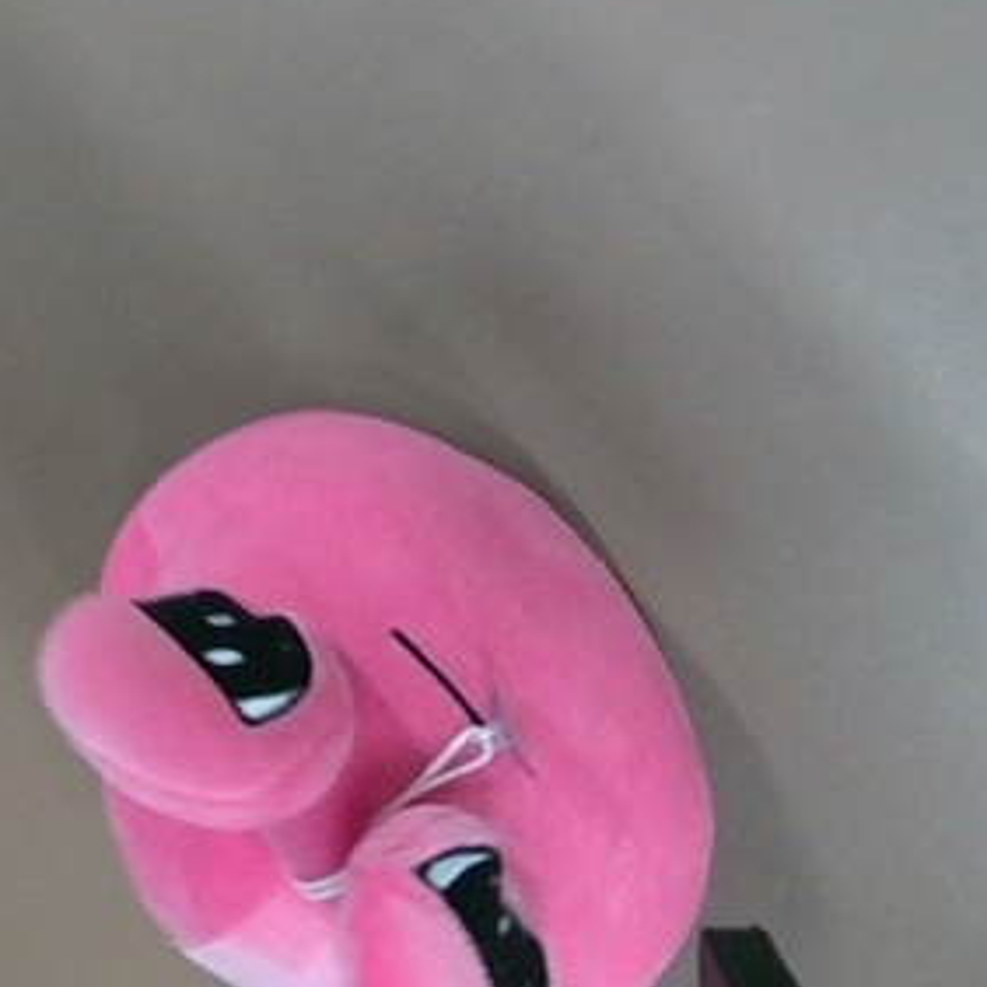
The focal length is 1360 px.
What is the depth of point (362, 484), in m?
0.340
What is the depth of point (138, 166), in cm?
46.8
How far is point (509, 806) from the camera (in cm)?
29.1
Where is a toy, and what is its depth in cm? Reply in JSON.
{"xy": [404, 722], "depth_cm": 29.7}
